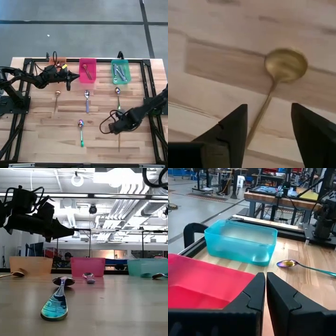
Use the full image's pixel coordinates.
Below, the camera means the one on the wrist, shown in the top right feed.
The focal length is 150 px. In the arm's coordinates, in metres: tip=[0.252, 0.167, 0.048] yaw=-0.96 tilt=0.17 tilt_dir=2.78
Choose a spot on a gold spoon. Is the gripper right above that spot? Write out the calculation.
Gold spoon: at (283, 70)
Where the gripper would land: (273, 79)
Error right in the image ≈ 0.010 m
Error up in the image ≈ 0.011 m
Image right, in the arm's axes = (cos(yaw), sin(yaw)) = (cos(-0.96), sin(-0.96)) = (0.574, -0.819)
Image up, in the arm's axes = (-sin(yaw), cos(yaw)) = (0.819, 0.574)
Move = error right * image right + error up * image up = 0.010 * (0.574, -0.819) + 0.011 * (0.819, 0.574) = (0.015, -0.002) m
New position = tip + move = (0.252, 0.167) + (0.015, -0.002) = (0.267, 0.165) m
Distance to move = sqrt(0.015^2 + (-0.002)^2) = 0.015 m
Lined up (within 0.02 m)? 0.015 < 0.02, so yes
